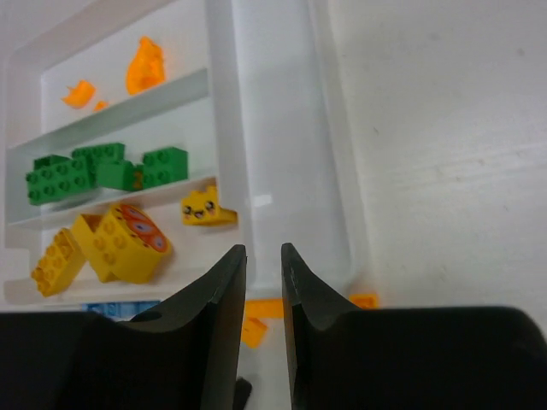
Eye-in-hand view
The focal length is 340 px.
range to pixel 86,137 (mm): 331
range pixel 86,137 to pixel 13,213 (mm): 109
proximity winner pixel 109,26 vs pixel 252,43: pixel 252,43
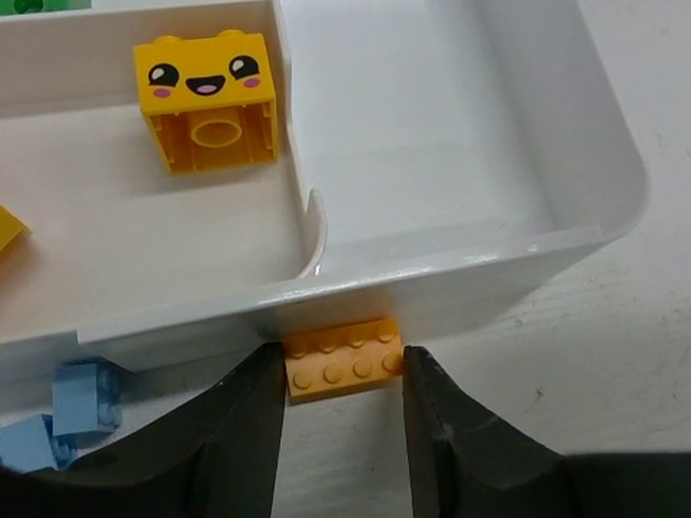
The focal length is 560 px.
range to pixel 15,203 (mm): 157
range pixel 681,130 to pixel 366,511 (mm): 167
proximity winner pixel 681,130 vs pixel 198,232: pixel 198,232
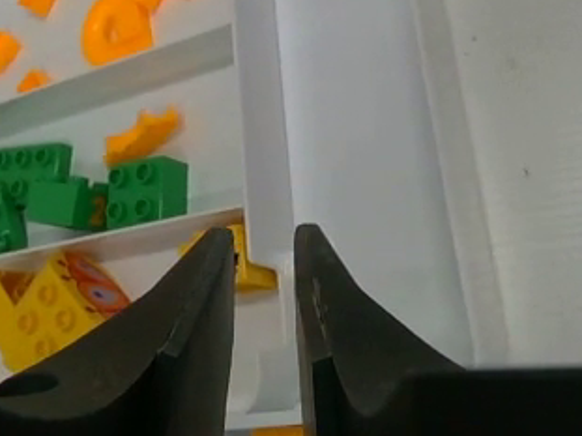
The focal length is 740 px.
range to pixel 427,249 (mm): 286
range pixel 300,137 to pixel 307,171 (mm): 16
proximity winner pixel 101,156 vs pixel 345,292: pixel 345,292
